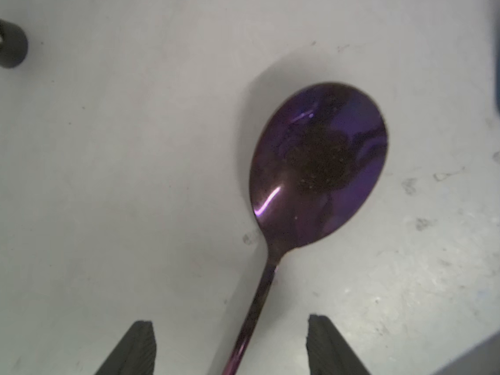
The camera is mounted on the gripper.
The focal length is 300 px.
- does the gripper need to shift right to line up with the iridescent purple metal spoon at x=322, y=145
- Yes
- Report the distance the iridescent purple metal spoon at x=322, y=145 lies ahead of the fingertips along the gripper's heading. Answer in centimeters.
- 1.6 centimeters
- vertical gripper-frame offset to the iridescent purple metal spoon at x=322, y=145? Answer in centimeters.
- Up: 5.3 centimeters
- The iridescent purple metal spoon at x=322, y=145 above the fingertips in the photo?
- Yes
